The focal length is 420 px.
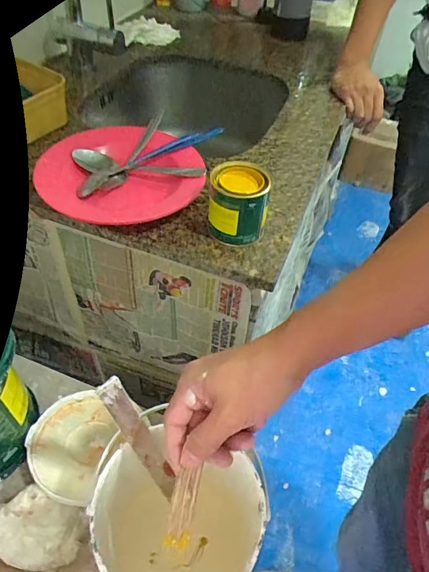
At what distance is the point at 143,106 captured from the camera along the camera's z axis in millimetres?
956

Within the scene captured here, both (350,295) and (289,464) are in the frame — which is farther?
(289,464)

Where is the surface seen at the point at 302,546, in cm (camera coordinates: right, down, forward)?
(24.0, 71.3, 114.4)

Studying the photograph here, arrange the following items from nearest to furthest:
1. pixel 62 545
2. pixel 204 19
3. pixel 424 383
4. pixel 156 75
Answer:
pixel 62 545 < pixel 156 75 < pixel 204 19 < pixel 424 383

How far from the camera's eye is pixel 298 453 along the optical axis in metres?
1.271

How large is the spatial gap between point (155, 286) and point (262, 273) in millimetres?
190

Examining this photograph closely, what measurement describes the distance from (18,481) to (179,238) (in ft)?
1.426

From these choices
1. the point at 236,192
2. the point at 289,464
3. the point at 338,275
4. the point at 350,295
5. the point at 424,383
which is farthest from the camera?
the point at 338,275

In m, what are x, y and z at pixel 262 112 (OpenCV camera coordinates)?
(0.106, -0.382, 0.921)

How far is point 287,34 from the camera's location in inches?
40.21

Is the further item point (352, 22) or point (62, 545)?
point (352, 22)

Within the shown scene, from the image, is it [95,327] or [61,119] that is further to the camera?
[95,327]

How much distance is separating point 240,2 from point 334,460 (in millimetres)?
1354

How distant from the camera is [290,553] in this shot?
112.5 centimetres

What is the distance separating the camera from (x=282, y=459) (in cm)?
125.4

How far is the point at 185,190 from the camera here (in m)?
0.554

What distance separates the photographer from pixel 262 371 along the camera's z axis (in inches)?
13.47

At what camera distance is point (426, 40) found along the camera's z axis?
3.320ft

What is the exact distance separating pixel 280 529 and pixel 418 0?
142.9cm

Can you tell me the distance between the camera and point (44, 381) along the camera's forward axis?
0.722 metres

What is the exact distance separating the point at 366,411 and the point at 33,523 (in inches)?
44.50

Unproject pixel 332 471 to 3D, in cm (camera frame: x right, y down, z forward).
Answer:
(35.7, 56.1, 126.1)

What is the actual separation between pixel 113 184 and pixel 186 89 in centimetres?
46.4
